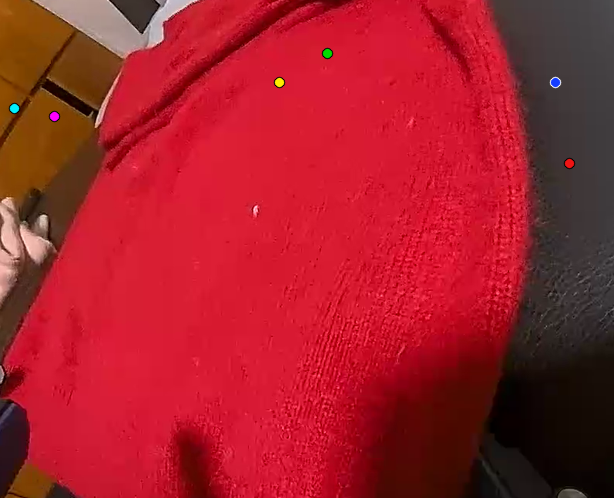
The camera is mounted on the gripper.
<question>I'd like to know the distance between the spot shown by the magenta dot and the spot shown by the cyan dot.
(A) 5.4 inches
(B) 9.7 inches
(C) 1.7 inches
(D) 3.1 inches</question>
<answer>(A) 5.4 inches</answer>
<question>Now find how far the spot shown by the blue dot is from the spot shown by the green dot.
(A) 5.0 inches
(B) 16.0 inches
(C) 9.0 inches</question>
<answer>(A) 5.0 inches</answer>
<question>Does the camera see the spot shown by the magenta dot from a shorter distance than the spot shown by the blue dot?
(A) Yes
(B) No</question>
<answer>(B) No</answer>
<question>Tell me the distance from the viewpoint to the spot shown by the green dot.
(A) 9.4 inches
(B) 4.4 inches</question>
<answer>(A) 9.4 inches</answer>
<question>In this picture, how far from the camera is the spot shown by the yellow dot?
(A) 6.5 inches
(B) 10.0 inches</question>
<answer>(B) 10.0 inches</answer>
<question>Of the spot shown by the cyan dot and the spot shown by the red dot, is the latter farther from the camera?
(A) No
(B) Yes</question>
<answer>(A) No</answer>
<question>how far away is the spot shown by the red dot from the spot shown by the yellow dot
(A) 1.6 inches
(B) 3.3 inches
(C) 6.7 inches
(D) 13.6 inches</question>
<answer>(C) 6.7 inches</answer>
